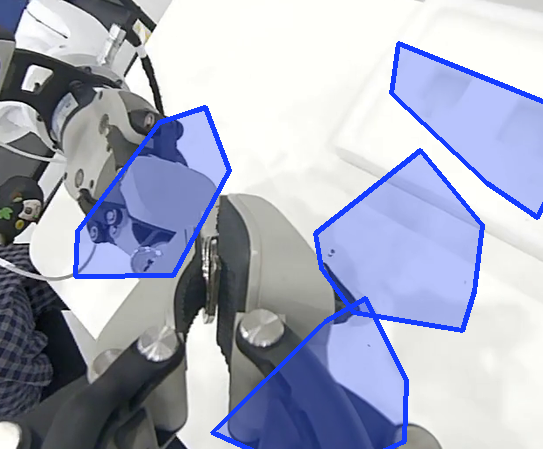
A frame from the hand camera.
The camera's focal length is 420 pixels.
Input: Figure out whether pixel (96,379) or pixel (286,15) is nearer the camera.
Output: The nearer one is pixel (96,379).
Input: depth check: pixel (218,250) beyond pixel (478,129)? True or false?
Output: false
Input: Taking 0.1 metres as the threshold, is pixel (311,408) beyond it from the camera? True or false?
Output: false
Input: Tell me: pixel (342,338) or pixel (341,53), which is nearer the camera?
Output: Pixel (342,338) is closest.
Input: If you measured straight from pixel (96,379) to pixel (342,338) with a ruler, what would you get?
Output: Somewhere around 0.412 metres.
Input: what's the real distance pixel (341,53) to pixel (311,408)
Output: My estimate is 0.536 metres.
